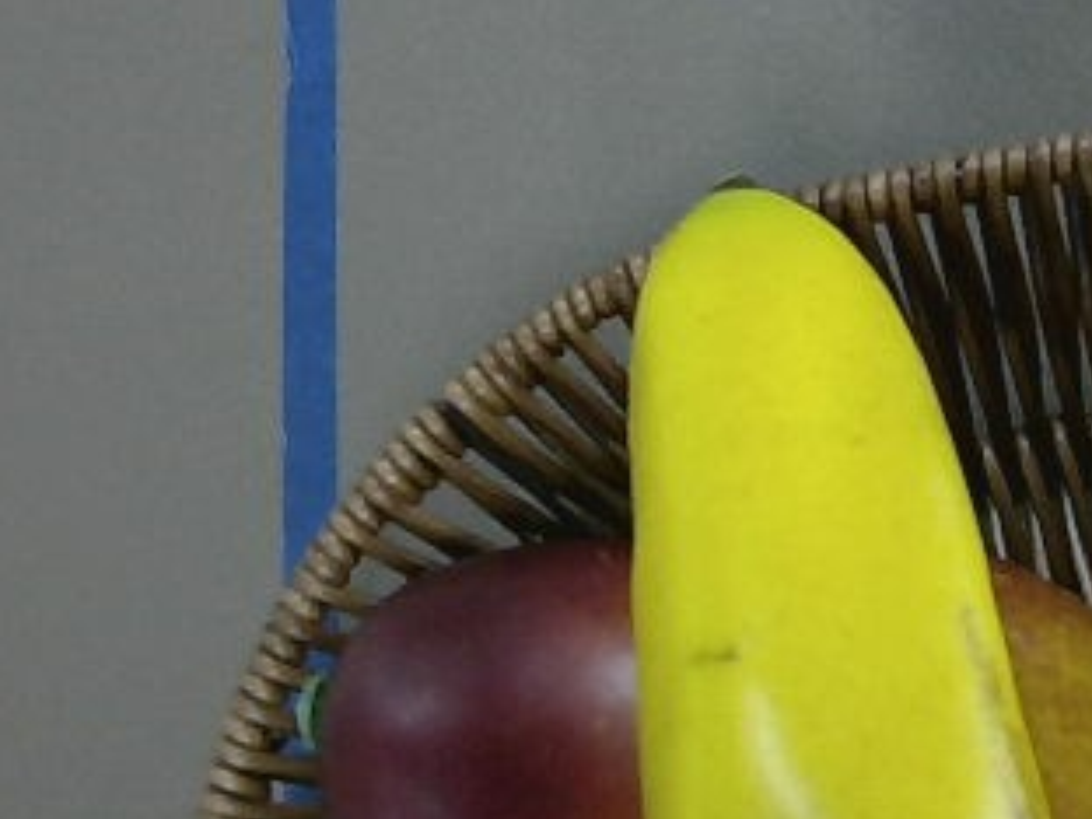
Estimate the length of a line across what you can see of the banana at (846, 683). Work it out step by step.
Real size ≈ 3.1 cm
Endpoints: (641, 703), (1007, 669)
Apparent size = √((1007 − 641)² + (703 − 669)²) = 368 px
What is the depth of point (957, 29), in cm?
27.6
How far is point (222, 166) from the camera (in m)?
0.295
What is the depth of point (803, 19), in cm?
28.1
